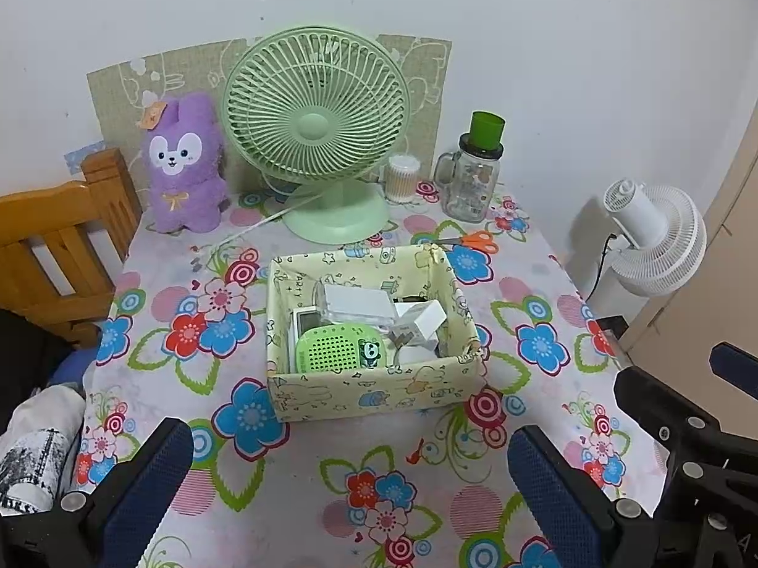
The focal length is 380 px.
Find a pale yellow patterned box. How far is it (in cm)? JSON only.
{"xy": [375, 398], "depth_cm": 34.9}
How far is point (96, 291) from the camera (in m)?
0.710
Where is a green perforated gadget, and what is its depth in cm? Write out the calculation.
Location: (338, 353)
Edges: (295, 348), (390, 346)
Apparent size = √((390 − 295)² + (348 − 346)²) = 95 px
Real size ≈ 9.6 cm
Depth = focal length × real size ÷ apparent size = 380 × 9.6 ÷ 95 = 38.4 cm
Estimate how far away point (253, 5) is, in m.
0.403
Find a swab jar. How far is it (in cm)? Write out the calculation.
Location: (401, 177)
Edges: (381, 177), (420, 179)
Apparent size = √((420 − 381)² + (179 − 177)²) = 39 px
Real size ≈ 6.5 cm
Depth = focal length × real size ÷ apparent size = 380 × 6.5 ÷ 39 = 63.3 cm
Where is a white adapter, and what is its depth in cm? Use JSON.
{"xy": [422, 321], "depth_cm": 37.9}
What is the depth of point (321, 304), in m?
0.417
